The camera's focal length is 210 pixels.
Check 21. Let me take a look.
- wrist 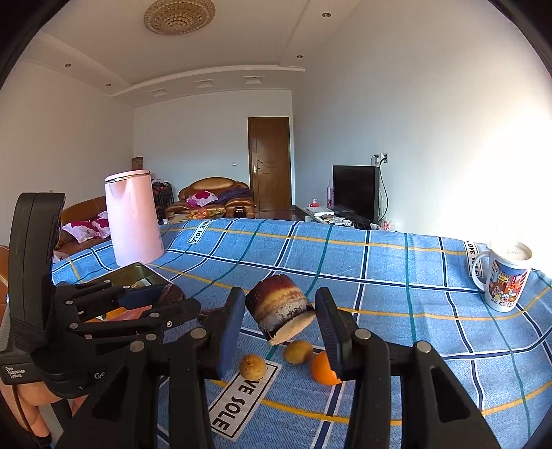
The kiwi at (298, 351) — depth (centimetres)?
About 18.1 cm.

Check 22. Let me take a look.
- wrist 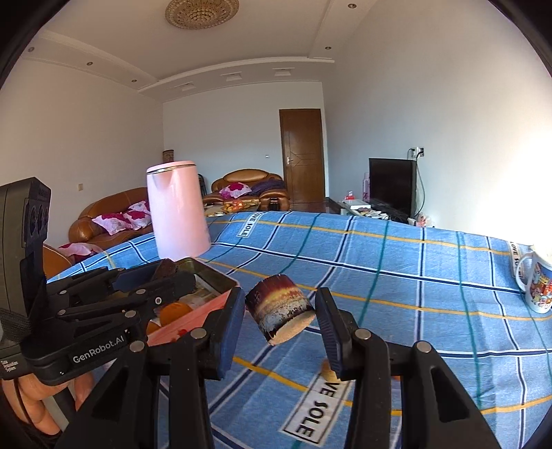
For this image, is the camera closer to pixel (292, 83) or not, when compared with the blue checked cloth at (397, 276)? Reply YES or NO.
NO.

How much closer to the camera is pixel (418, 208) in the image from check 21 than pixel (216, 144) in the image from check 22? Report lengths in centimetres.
276.9 cm.

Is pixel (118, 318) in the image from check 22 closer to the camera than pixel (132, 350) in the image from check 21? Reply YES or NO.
NO.

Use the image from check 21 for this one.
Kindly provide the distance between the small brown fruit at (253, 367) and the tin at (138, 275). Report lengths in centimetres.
About 29.2 cm.

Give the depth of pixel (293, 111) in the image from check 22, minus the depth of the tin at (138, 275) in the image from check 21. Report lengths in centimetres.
351.9 cm.

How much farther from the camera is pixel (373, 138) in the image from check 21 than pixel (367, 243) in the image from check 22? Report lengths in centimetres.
119.8 cm.

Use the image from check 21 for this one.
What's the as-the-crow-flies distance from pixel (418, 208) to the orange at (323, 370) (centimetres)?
About 140.3 cm.

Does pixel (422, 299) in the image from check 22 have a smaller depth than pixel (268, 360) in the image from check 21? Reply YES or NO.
NO.

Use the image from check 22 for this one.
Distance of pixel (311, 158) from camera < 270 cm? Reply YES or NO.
NO.

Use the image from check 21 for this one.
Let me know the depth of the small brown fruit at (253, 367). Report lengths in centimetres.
About 16.3 cm.

